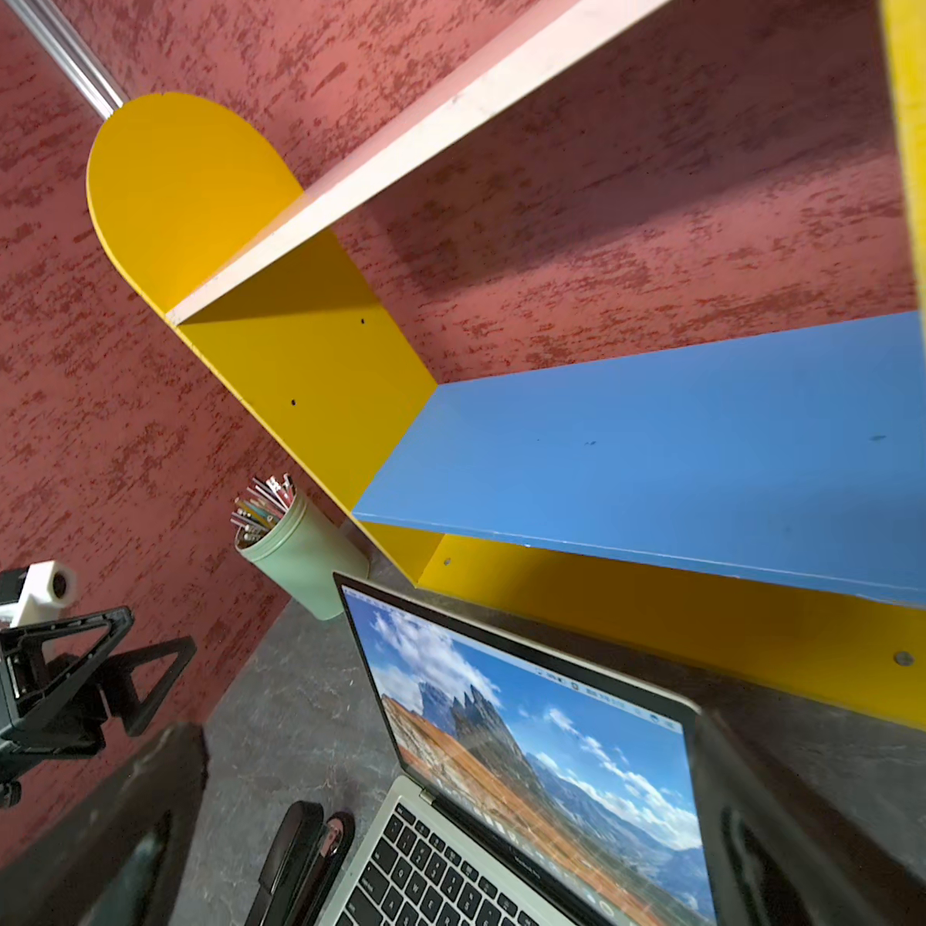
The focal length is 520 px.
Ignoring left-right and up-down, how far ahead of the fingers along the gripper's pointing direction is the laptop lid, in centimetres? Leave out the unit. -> 13.8
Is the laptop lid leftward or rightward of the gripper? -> right
